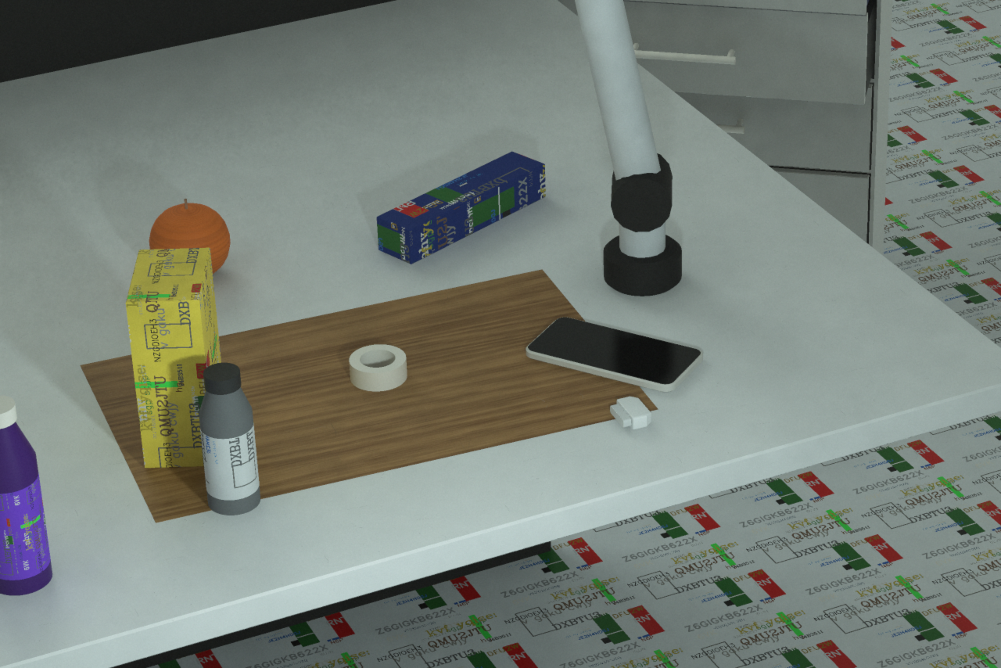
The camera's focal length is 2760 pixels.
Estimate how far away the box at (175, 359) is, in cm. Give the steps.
Physical span ≈ 18.7 cm
Opposite edges: (165, 248), (186, 466)
Span in pixels = √((186 − 165)² + (466 − 248)²) = 219 px
Depth = focal length × physical span ÷ span in pixels = 2760 × 18.7 ÷ 219 = 235.7 cm
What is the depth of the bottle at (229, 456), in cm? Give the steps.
Physical span ≈ 13.2 cm
Opposite edges: (220, 362), (235, 514)
Span in pixels = √((235 − 220)² + (514 − 362)²) = 153 px
Depth = focal length × physical span ÷ span in pixels = 2760 × 13.2 ÷ 153 = 238.1 cm
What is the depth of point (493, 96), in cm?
299.3
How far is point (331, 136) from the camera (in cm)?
292.0
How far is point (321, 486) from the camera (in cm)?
232.3
